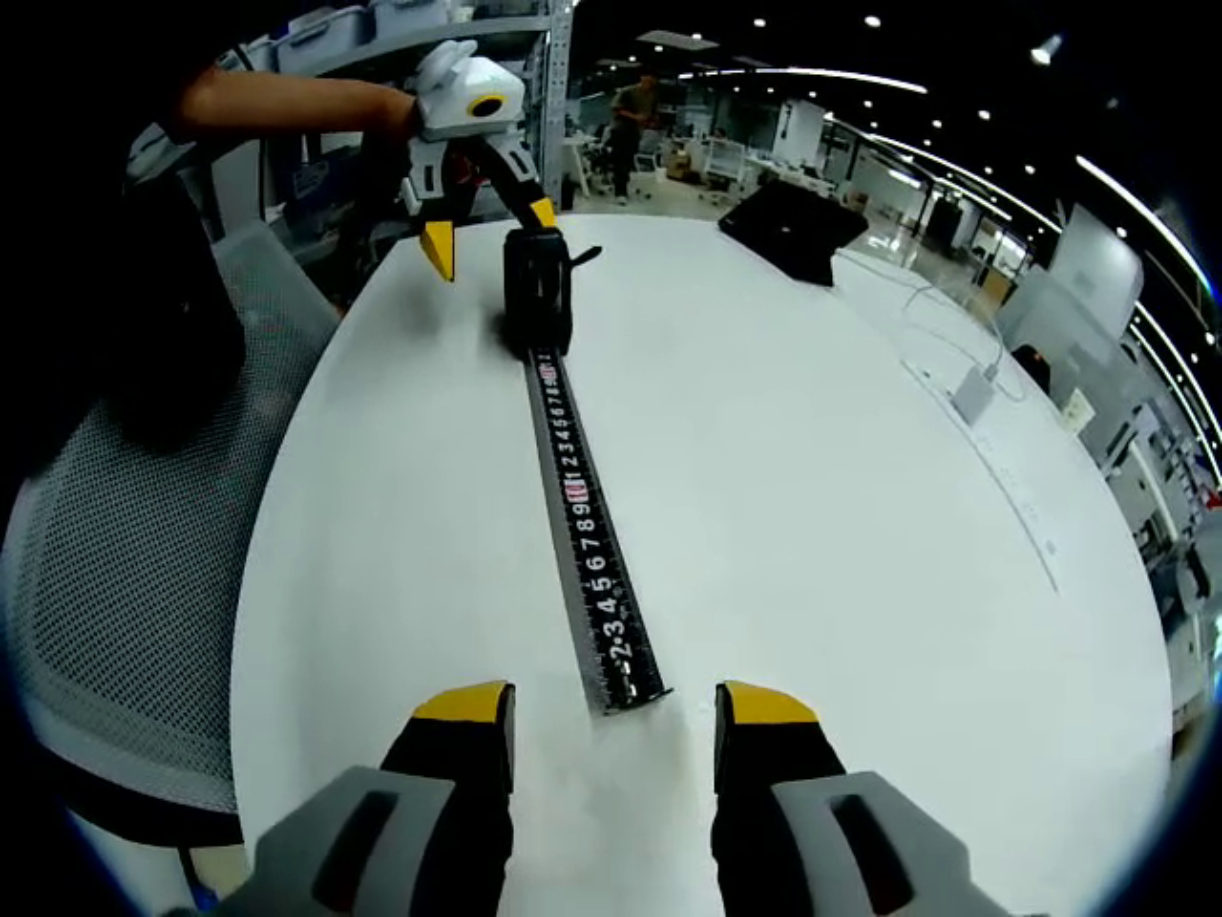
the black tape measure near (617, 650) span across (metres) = 0.028
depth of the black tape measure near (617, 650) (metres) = 0.148
